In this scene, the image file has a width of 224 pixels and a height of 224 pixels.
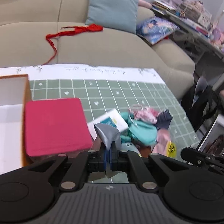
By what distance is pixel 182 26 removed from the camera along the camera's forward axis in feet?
3.110

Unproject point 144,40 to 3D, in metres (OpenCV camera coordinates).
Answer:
(0.274, -0.604, 1.039)

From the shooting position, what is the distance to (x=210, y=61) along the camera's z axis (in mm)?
1621

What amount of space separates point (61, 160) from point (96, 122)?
0.295 metres

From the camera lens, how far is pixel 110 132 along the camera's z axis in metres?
0.131

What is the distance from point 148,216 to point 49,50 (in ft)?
2.349

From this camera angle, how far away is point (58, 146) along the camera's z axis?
21.3 cm

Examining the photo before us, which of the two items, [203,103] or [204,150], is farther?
[203,103]

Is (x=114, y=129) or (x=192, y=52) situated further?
(x=192, y=52)

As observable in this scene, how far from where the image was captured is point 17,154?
27.2 centimetres

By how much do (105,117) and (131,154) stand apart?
287mm

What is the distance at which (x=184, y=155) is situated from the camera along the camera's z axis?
0.175 m

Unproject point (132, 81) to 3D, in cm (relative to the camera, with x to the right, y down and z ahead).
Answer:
(9.3, -13.7, 59.9)

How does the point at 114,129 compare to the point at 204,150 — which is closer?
the point at 114,129

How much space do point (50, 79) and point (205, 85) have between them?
1.069 meters

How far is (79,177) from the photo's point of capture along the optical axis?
65mm

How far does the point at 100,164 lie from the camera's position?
3.60 inches
